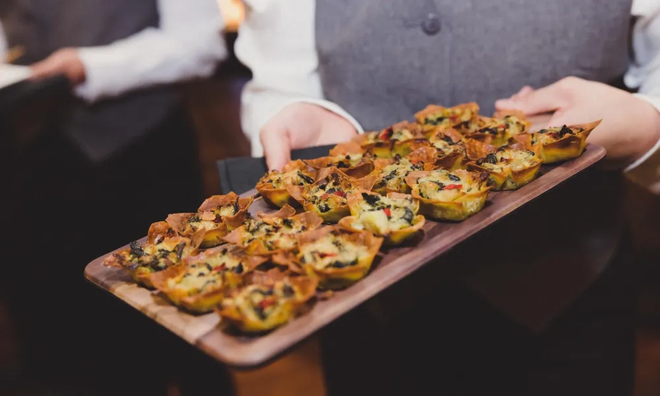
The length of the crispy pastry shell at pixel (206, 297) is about 7.2 cm.
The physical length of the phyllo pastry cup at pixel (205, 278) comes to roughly 7.3 cm.
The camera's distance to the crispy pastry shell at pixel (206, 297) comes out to 48.6 cm.
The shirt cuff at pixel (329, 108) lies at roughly 80.4 cm from the camera.
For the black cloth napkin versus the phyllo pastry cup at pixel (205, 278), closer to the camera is the phyllo pastry cup.
